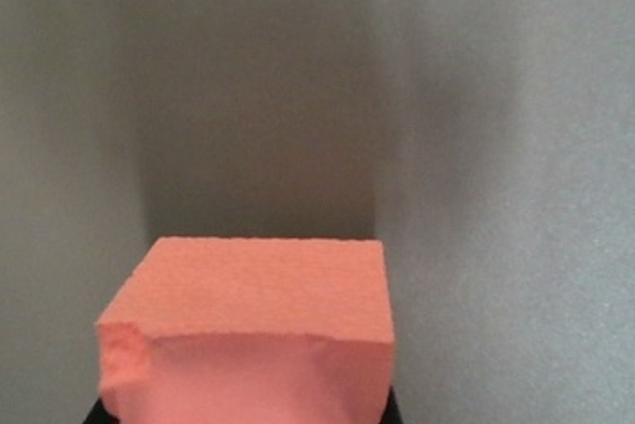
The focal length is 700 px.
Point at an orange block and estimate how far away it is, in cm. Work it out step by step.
Position in the image: (246, 349)
Opposite edges: (121, 420), (377, 420)
Apparent span = 377 - 121 = 256 px
Physical span ≈ 5.1 cm
Depth = focal length * physical span / apparent span = 700 * 5.1 / 256 = 13.9 cm
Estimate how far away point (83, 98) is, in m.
0.206
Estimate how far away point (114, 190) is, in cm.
21.1
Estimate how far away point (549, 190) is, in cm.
18.1
